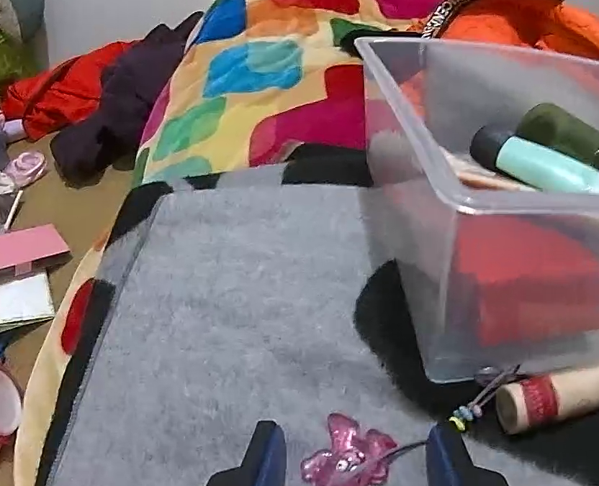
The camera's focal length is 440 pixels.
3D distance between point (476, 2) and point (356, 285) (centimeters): 49.0
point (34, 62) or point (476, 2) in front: point (476, 2)
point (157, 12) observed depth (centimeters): 146.0
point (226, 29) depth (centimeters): 62.0
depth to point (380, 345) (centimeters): 14.3
